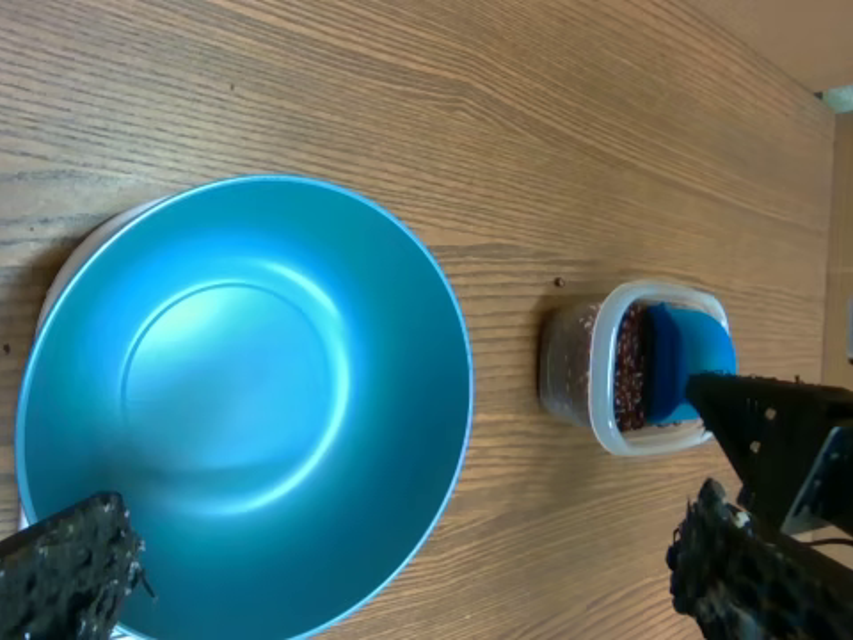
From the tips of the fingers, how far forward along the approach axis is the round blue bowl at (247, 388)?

152mm

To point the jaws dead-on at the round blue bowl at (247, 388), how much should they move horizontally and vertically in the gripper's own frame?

77mm left and 71mm down

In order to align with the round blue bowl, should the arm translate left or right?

Left

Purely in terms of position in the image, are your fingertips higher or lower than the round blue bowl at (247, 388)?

Lower

